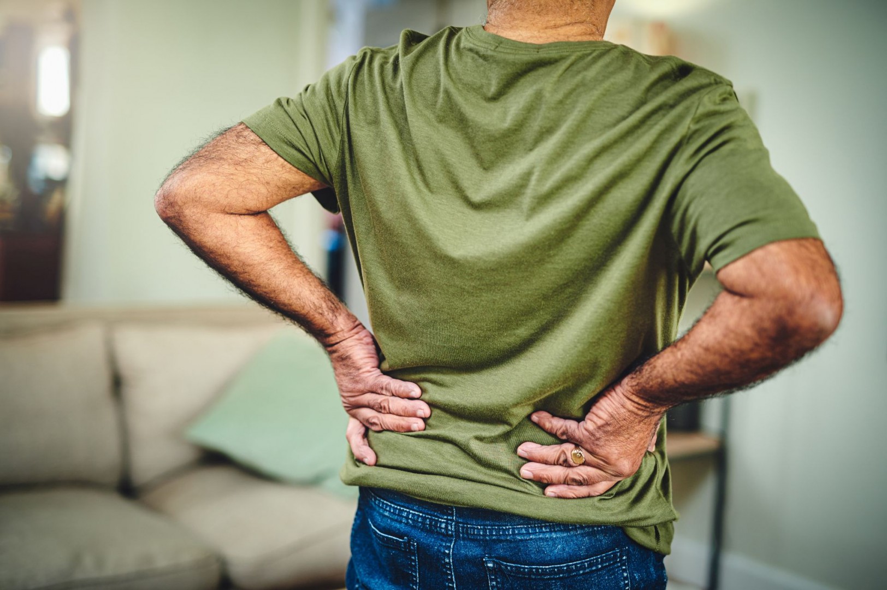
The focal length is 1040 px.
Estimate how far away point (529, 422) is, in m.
1.213
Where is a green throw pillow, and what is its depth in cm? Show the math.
Location: (281, 415)
Edges: (247, 364), (345, 495)
Size in the image = √((345 - 247)² + (495 - 364)²) = 164 px
Real size ≈ 41.0 cm
Distance = focal length × real size / size in the image = 1040 × 41.0 / 164 = 260.0 cm
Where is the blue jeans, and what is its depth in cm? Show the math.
Location: (489, 550)
Edges: (353, 537), (664, 566)
Size in the image = √((664 - 353)² + (566 - 537)²) = 312 px
Real size ≈ 36.4 cm
Distance = focal length × real size / size in the image = 1040 × 36.4 / 312 = 121.3 cm
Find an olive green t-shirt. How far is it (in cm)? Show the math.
Location: (528, 242)
Edges: (523, 42), (537, 517)
Size in the image = √((537 - 523)² + (517 - 42)²) = 475 px
Real size ≈ 54.0 cm
Distance = focal length × real size / size in the image = 1040 × 54.0 / 475 = 118.2 cm
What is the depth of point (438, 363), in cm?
122.7
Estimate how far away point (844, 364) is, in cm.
260.4
